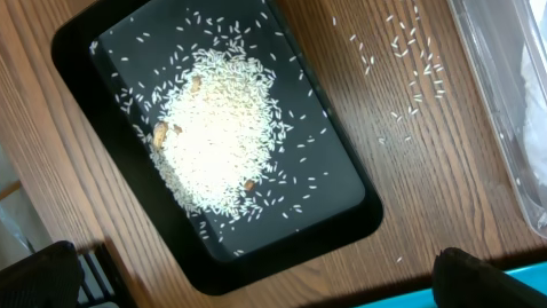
Is the separation between the shallow black rectangular tray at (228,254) and the tool tip below 9 in?
A. Yes
B. No
Answer:
B.
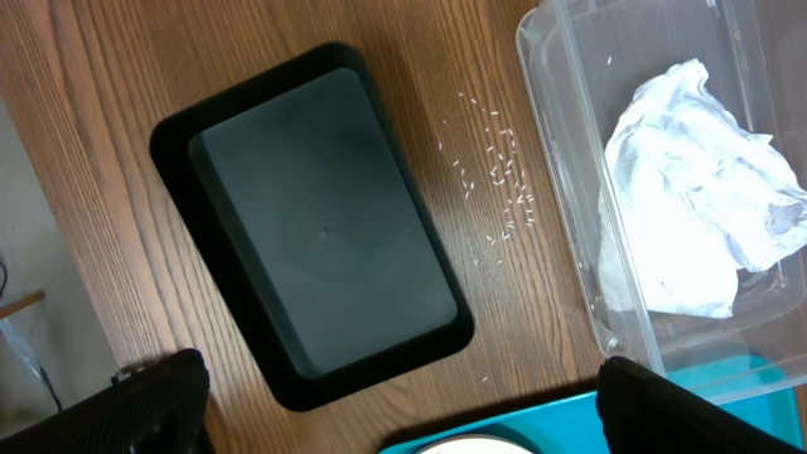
Is the separation between the black tray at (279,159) and the tool tip below 9 in?
A. No
B. Yes
Answer:
A.
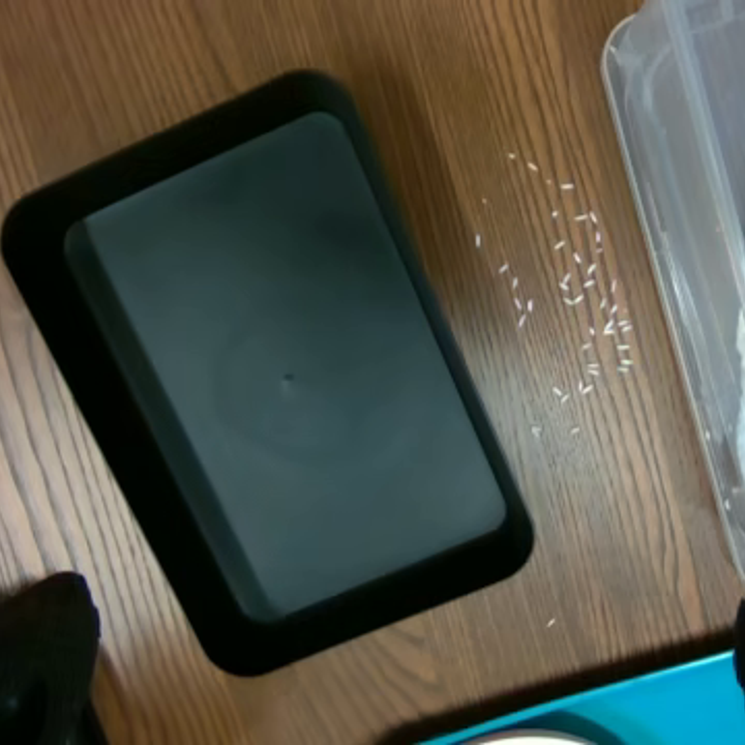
Is the separation between the black tray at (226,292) and the tool tip below 7.6 in?
A. Yes
B. No
Answer:
B.
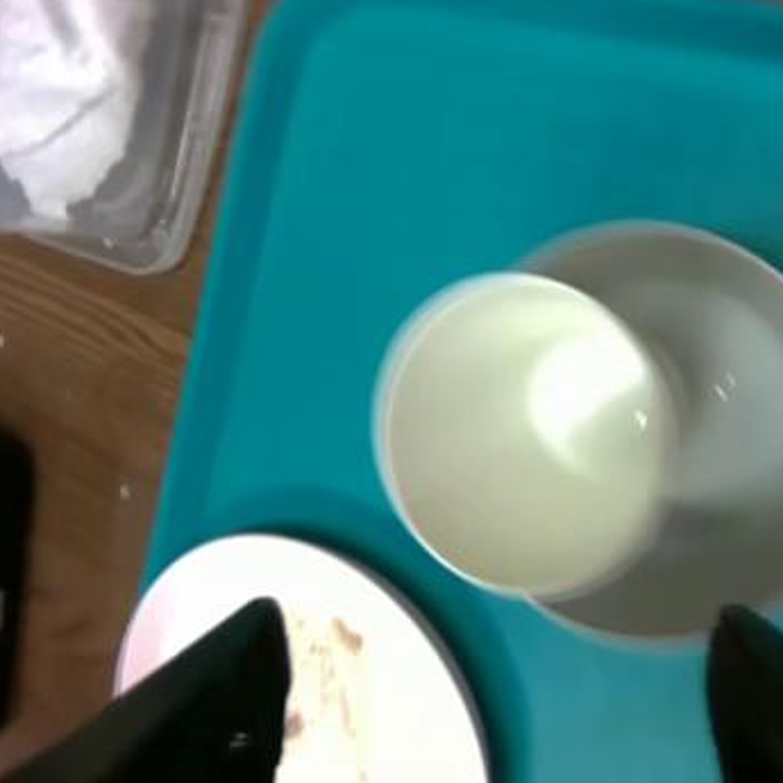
Is the separation between the white cup and the tool tip below 2.6 in?
A. Yes
B. No
Answer:
B.
